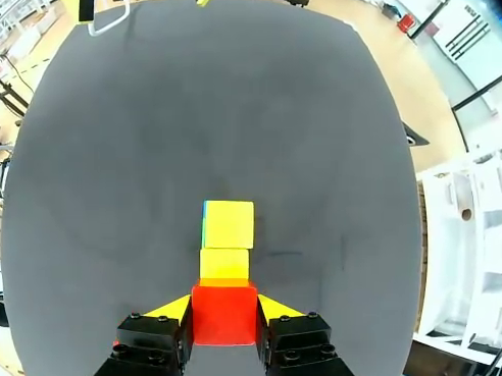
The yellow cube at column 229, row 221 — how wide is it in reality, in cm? Roughly 3.1 cm.
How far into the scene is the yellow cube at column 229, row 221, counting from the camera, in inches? 5.2 in or so.
